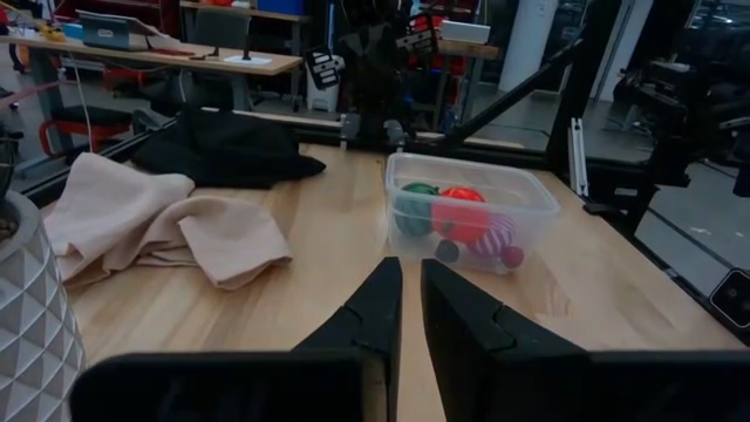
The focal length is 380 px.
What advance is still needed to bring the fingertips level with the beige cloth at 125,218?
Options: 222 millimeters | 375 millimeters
222 millimeters
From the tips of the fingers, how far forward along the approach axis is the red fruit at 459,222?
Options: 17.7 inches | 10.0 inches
10.0 inches
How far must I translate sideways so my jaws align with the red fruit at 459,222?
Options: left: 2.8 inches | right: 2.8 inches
right: 2.8 inches
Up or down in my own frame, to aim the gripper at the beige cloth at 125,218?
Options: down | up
down
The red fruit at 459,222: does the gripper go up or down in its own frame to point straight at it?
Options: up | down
down
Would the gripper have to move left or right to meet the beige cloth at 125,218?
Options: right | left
left
